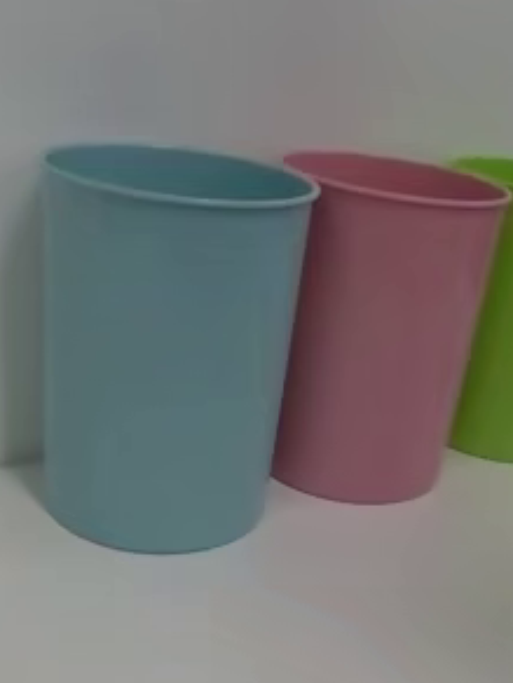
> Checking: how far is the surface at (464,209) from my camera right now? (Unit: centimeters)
Somewhere near 55.1 cm.
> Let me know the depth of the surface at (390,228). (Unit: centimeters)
Approximately 55.0 cm.
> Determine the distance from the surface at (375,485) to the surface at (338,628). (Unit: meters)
Around 0.148 m, point to point.
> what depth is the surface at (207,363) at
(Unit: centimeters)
The surface at (207,363) sits about 50.0 cm away.
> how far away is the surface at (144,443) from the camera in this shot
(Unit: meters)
Looks like 0.516 m.
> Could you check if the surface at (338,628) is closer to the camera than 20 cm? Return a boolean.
false
